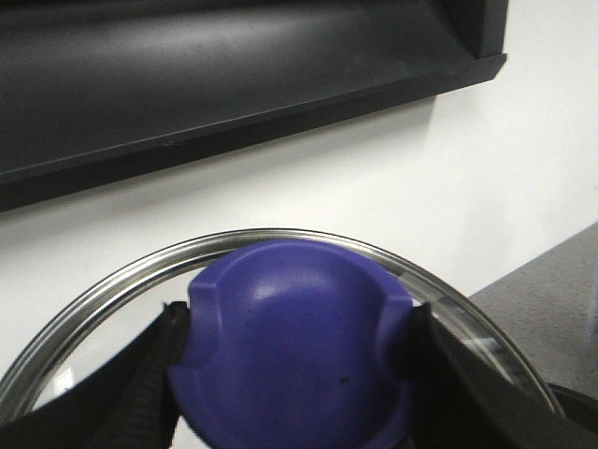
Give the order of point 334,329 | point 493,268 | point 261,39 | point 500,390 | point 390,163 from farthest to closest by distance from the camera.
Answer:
1. point 493,268
2. point 390,163
3. point 261,39
4. point 334,329
5. point 500,390

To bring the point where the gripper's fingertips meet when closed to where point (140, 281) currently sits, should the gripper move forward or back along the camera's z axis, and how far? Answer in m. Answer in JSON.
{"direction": "forward", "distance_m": 0.065}

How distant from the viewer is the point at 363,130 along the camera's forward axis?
0.450 m

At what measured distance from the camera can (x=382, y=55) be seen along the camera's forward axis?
369 mm

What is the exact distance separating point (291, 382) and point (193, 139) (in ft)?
0.678

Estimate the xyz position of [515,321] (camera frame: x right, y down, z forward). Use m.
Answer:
(0.262, 0.140, 0.564)

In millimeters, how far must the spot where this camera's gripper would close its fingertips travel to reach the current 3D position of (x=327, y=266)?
20

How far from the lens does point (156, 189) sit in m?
0.351

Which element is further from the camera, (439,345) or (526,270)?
(526,270)

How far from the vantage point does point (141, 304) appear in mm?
190

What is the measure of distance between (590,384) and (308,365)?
1.592ft

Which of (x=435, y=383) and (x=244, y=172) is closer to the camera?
(x=435, y=383)

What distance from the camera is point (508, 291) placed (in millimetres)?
614

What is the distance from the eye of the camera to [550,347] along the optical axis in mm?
520

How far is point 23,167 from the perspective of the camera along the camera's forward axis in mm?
238

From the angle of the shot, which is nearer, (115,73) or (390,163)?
(115,73)

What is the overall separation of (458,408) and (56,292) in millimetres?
320

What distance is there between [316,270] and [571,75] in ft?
2.057

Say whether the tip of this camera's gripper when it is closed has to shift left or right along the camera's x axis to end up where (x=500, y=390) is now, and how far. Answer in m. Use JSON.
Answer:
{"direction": "right", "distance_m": 0.034}

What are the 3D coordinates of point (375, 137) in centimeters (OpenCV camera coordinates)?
(7.5, -6.8, 46.0)

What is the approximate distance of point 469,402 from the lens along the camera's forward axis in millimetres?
76

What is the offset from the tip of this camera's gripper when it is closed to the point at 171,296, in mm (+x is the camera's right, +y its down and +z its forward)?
(-53, 4, 75)

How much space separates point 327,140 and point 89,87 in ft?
0.724

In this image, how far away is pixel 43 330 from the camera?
16.1cm

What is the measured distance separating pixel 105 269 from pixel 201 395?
0.281m

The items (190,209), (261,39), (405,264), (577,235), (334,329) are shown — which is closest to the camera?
(334,329)

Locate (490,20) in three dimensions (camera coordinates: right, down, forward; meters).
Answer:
(0.163, -0.158, 0.397)
